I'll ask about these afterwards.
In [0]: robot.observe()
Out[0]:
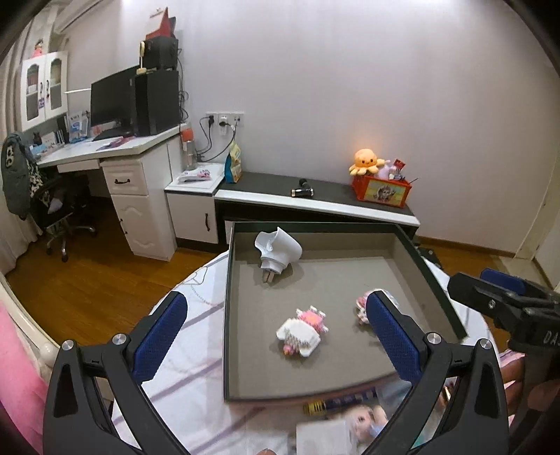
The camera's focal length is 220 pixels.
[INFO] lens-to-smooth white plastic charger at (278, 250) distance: 282 millimeters
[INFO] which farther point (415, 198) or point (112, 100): point (415, 198)
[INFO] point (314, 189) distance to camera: 1247 millimeters
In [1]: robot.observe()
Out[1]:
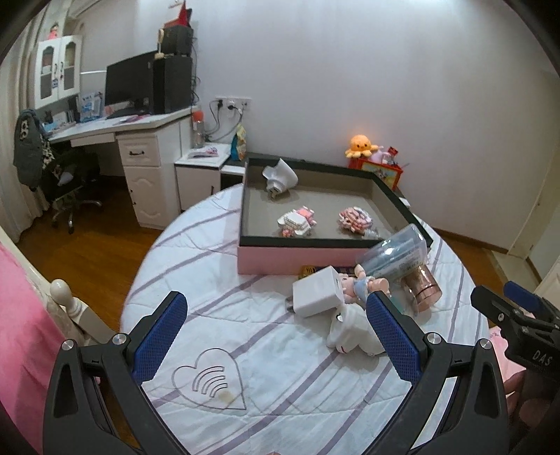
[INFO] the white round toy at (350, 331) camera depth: 168 millimeters
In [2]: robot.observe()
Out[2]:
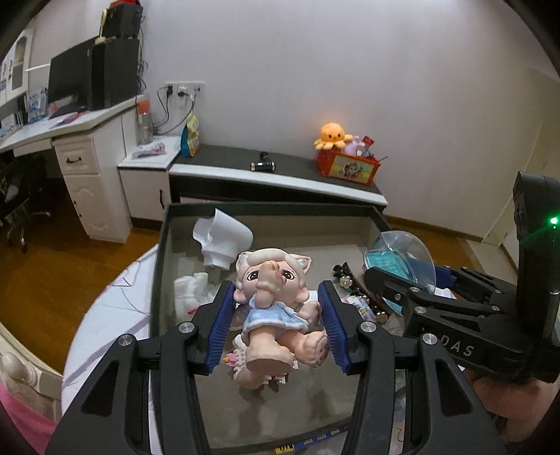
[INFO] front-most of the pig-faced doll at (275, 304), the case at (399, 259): the pig-faced doll
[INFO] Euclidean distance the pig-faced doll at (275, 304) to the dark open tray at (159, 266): 128 millimeters
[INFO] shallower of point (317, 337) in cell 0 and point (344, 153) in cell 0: point (317, 337) in cell 0
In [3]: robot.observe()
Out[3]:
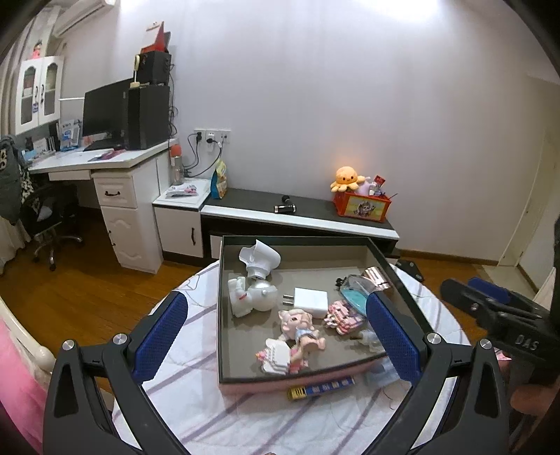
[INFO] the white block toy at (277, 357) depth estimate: 210 millimeters
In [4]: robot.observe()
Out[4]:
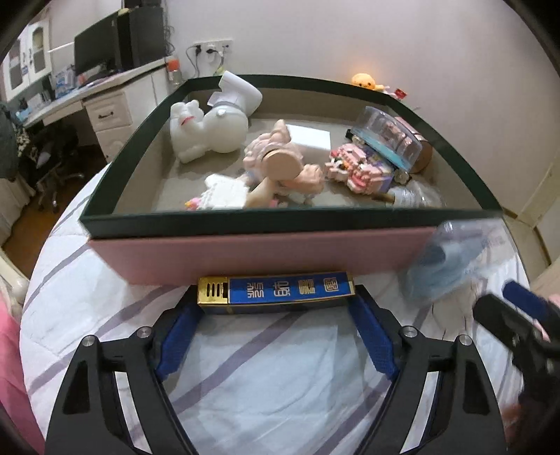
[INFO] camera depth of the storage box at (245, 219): 76 millimeters
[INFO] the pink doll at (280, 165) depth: 98 millimeters
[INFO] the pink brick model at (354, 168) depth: 155 millimeters
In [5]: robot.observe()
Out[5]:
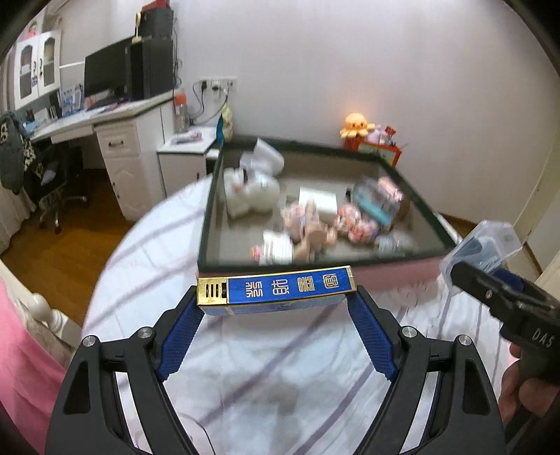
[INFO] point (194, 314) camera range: 93 millimeters
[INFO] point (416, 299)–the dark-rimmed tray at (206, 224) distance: 239 millimeters
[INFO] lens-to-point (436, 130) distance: 1118 millimeters
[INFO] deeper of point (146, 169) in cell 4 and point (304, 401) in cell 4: point (146, 169) in cell 4
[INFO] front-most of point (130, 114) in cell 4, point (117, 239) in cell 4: point (117, 239) in cell 4
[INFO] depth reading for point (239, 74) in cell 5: 1048 millimeters
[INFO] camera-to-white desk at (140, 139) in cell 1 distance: 910 millimeters
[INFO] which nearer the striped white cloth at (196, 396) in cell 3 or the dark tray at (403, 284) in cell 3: the striped white cloth
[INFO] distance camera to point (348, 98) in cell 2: 1039 millimeters
